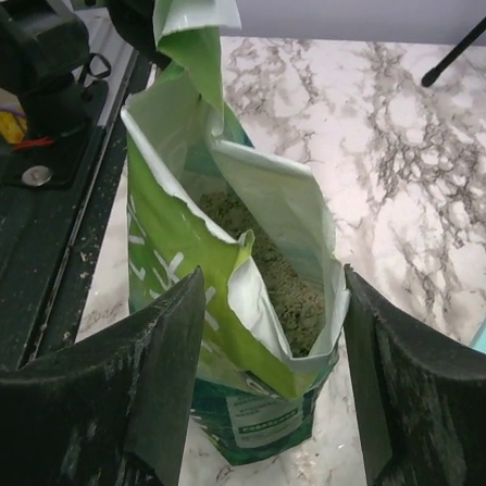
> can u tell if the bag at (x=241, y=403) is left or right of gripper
left
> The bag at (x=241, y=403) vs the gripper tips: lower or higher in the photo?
lower
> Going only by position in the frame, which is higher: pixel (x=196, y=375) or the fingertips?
the fingertips
